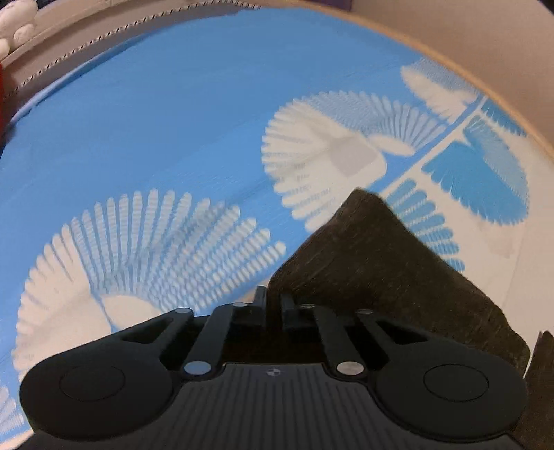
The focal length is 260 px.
Question: depth of the sheet at (x=156, y=114)
Answer: 11 inches

Question: What is the true 3D distance from point (x=62, y=152) to the sheet at (x=156, y=114)?
Answer: 6 inches

Question: Tell me the depth offset from point (x=335, y=360) to point (x=107, y=320).
Answer: 4 inches

Question: how far away is point (x=335, y=360) from point (x=332, y=120)
Answer: 11 inches

Question: Point (x=62, y=152): more than 17 inches from the lens or not? Answer yes or no.
Answer: no

Question: If I'm looking through this camera, how far away is point (x=127, y=69)?
Answer: 14 inches

Question: Depth-wise, point (x=257, y=13) or point (x=206, y=113): which comes first?
Answer: point (x=206, y=113)

